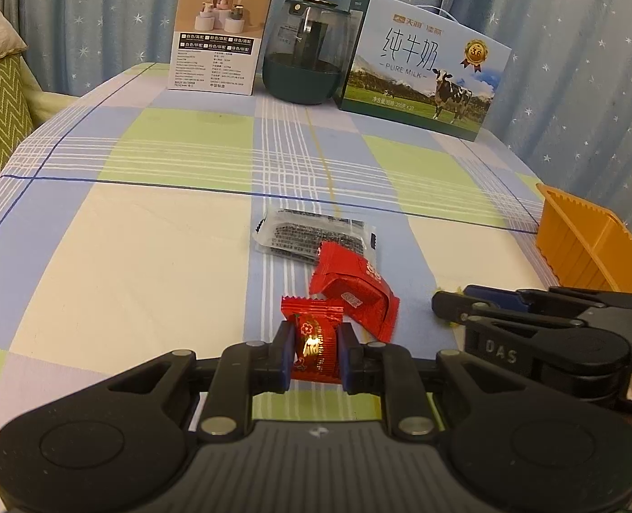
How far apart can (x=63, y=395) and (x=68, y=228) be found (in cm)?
13.5

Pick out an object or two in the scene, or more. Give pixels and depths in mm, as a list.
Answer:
- small red candy (312, 343): 145 mm
- orange bin (598, 246): 375 mm
- red packet (354, 291): 206 mm

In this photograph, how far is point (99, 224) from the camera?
8.66 inches

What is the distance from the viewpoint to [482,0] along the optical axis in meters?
0.519

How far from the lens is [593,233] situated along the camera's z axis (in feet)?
1.210

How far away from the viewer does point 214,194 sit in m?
0.275

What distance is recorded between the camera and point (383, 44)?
431 mm

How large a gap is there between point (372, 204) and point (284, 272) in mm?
130

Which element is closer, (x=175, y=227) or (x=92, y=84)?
(x=175, y=227)

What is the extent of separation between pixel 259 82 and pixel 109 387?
1.822 ft

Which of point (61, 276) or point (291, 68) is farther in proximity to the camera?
point (291, 68)

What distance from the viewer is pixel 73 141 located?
284mm

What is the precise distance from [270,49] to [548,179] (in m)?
0.787

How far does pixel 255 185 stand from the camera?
0.975 ft

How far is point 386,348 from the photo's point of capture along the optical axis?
10.3 cm

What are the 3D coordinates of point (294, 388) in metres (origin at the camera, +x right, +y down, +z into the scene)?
(-0.012, 0.072, 0.174)

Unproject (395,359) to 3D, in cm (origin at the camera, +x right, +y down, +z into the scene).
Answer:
(2.3, 3.0, 9.4)

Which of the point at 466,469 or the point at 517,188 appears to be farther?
the point at 517,188
